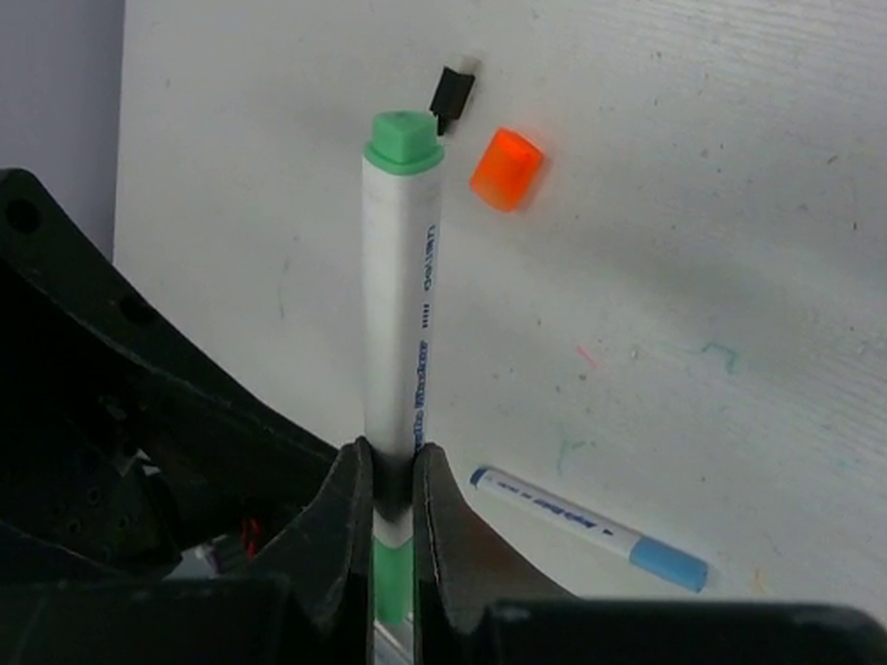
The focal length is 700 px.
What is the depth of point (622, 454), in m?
0.31
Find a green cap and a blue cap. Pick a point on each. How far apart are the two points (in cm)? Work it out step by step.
Green cap: pixel (405, 146), depth ≈ 10.5 cm
Blue cap: pixel (655, 556), depth ≈ 30.2 cm
Difference in the image plane ≈ 17.0 cm
Depth difference = 30.2 - 10.5 = 19.7 cm
Distance = sqrt(difference in the image plane^2 + depth difference^2) = sqrt(17.0^2 + 19.7^2) = 26.0 cm
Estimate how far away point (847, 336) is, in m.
0.24
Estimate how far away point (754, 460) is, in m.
0.27
